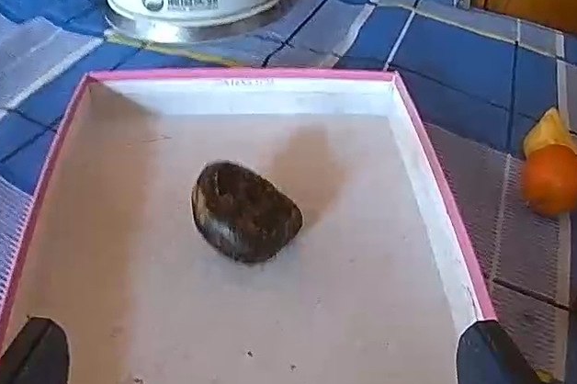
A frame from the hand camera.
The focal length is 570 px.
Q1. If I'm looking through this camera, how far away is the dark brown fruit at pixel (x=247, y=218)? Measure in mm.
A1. 239 mm

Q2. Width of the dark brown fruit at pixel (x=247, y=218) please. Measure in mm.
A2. 47 mm

